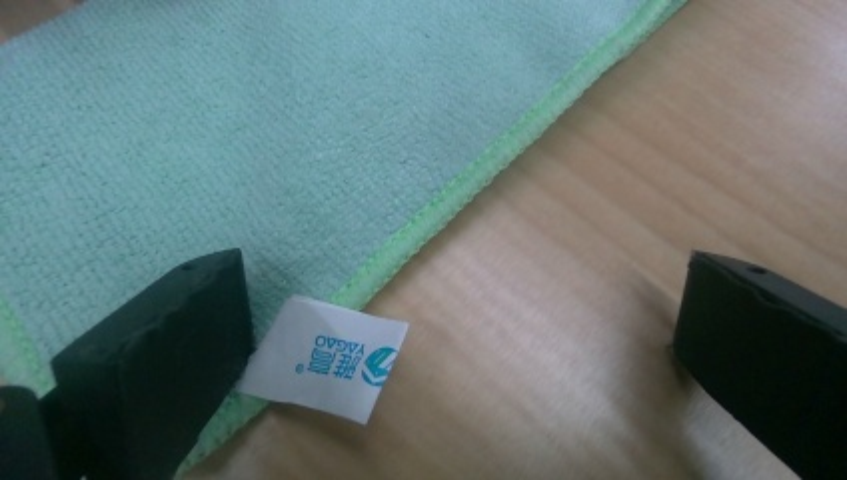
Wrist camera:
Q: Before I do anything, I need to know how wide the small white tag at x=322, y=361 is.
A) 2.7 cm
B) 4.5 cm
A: A)
